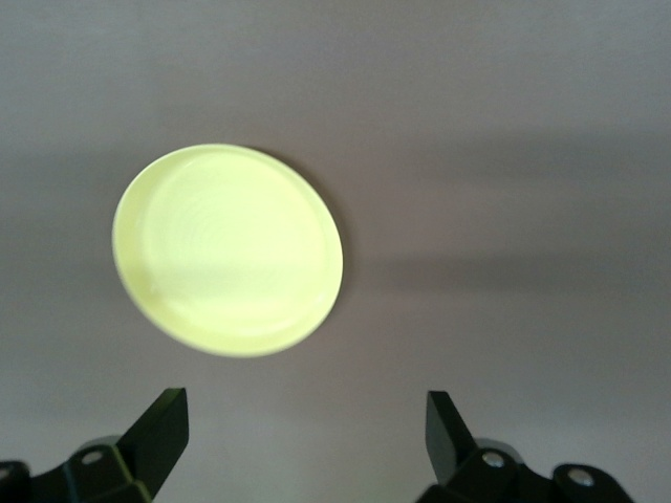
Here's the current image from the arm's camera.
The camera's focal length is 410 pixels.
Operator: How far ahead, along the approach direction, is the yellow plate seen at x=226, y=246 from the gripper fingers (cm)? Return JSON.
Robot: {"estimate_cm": 18}
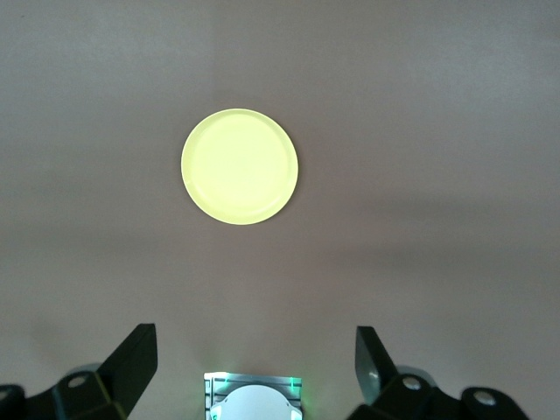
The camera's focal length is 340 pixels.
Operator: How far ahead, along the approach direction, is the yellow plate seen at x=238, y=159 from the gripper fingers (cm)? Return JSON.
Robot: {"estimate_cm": 40}
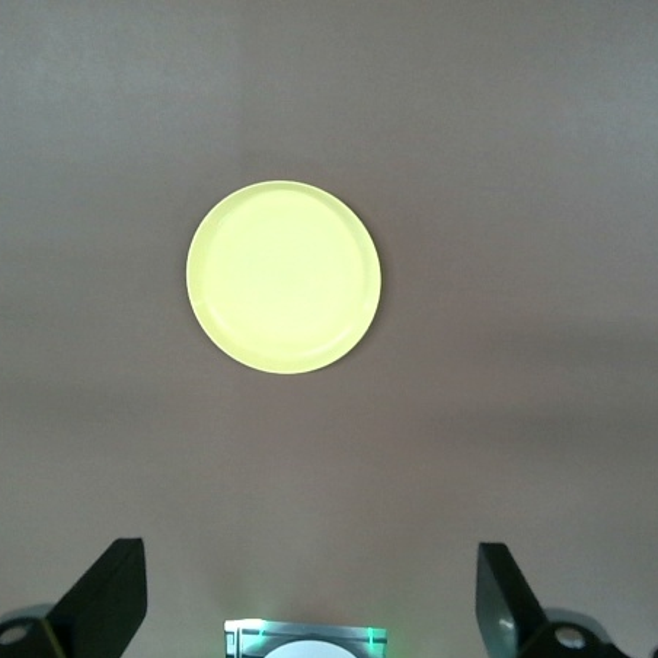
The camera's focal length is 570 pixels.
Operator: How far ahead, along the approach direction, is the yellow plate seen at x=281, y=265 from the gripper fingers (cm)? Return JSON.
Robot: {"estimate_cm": 40}
